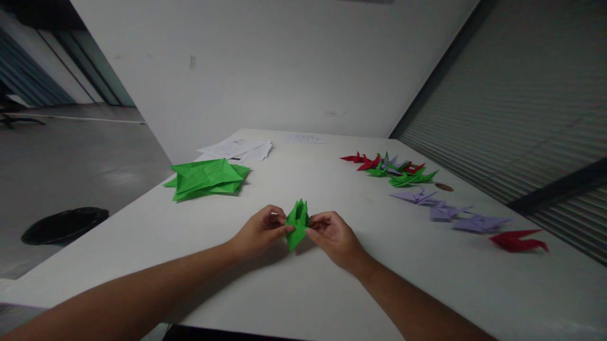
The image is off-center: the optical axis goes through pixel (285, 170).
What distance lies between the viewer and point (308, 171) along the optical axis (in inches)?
24.19

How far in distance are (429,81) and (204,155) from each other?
136.5cm

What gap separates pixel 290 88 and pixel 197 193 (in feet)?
3.532

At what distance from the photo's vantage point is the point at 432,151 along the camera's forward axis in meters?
0.821

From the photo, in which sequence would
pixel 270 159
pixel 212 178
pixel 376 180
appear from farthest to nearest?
pixel 270 159, pixel 376 180, pixel 212 178

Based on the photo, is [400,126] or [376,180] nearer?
[376,180]

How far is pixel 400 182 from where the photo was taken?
548mm

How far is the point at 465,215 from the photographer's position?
41.6 cm

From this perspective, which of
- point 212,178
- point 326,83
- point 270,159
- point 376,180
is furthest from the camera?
point 326,83

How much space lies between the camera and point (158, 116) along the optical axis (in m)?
1.131

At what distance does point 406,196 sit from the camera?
0.497 metres

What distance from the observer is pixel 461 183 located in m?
0.615

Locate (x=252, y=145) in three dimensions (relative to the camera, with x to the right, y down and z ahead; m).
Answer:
(-0.176, -0.178, 0.799)

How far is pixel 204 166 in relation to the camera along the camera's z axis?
56.4 centimetres

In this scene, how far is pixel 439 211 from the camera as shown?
1.435 feet

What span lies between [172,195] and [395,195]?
71.0 centimetres

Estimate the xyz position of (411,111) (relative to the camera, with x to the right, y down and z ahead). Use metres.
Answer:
(0.826, -0.522, 0.991)

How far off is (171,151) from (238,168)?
1130mm

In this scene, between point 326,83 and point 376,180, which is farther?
point 326,83

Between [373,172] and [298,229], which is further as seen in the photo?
[373,172]

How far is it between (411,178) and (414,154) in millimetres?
426

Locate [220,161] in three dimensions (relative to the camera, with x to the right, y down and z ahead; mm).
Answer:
(-258, -48, 595)

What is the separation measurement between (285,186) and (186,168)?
0.367 m
